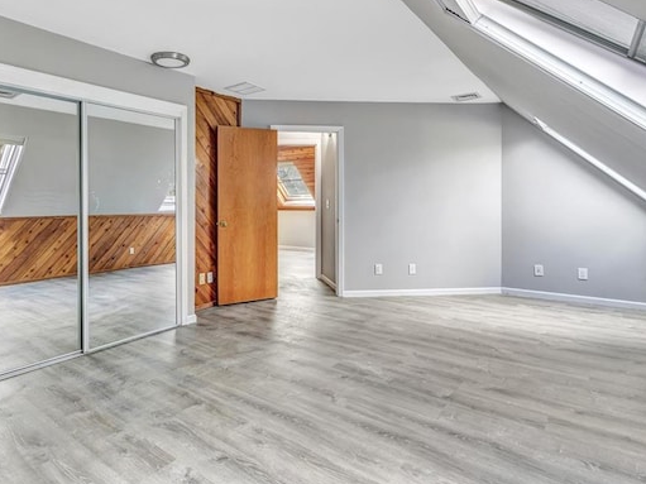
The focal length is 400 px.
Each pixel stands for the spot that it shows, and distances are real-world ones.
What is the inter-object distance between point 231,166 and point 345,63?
5.38 feet

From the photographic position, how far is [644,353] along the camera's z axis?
312cm

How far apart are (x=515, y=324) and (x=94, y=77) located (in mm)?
4072

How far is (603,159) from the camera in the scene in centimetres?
340

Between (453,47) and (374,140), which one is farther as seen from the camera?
(374,140)

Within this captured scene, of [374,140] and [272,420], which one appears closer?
[272,420]

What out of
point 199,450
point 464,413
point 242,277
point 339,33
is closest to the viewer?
point 199,450

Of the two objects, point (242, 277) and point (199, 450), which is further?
point (242, 277)

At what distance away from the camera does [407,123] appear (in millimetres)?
4891

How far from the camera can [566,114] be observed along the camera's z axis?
2626 mm

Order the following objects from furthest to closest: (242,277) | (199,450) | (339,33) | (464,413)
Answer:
(242,277)
(339,33)
(464,413)
(199,450)

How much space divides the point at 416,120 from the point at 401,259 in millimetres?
1683

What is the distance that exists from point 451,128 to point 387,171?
37.0 inches

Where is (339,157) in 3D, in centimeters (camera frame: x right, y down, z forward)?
(19, -102, 482)

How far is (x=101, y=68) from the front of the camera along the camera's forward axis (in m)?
2.91

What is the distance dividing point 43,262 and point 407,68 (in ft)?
11.0

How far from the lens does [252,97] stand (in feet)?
14.6

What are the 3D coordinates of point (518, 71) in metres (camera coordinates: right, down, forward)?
(1.16, -1.02, 2.45)

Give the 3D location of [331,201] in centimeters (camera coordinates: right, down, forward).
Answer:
(11, -56, 557)

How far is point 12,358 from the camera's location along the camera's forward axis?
8.69 feet

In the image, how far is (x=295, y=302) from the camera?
4632 mm

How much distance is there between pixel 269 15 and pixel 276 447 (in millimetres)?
2425

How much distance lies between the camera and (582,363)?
2.90 m
